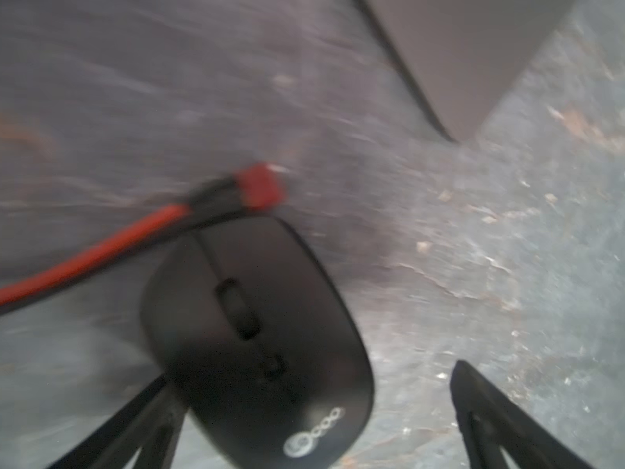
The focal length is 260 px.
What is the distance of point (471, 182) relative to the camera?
0.122m

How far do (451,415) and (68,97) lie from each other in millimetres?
216

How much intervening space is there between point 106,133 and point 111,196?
0.017 meters

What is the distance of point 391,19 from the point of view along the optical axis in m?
0.092

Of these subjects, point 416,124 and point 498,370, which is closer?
point 416,124

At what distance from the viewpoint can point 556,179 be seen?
0.141 metres

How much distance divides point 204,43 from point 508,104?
0.430 ft

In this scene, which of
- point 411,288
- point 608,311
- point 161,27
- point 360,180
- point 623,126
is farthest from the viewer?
point 608,311

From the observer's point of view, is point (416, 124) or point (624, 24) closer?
point (416, 124)

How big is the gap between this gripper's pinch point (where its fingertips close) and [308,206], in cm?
5.8

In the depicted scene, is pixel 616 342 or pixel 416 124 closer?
pixel 416 124

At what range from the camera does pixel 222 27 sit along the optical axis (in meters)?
0.078

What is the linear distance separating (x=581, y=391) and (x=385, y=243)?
23.1cm

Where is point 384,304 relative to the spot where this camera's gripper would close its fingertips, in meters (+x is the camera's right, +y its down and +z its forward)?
(0.031, -0.018, 0.024)

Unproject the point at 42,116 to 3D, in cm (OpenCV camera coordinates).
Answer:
(-7.1, -2.9, 7.0)

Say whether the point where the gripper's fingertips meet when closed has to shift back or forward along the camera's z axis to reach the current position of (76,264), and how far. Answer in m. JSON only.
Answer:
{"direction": "back", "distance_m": 0.018}

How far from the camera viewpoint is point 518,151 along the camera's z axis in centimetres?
12.7

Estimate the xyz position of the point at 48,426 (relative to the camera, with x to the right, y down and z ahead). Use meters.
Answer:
(-0.084, 0.057, 0.087)

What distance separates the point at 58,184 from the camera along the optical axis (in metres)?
0.074

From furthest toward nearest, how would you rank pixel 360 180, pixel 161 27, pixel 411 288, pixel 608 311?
pixel 608 311, pixel 411 288, pixel 360 180, pixel 161 27

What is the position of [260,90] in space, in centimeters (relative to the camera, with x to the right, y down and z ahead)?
(-1.7, -4.4, 8.5)

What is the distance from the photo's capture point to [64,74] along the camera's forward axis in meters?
0.070

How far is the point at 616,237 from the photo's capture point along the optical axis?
0.571 feet

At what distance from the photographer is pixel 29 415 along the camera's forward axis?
0.278ft

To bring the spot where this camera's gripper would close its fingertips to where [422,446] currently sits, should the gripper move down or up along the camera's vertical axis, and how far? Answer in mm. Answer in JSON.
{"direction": "down", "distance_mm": 67}

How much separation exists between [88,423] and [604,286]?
0.299 metres

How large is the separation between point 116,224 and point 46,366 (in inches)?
1.82
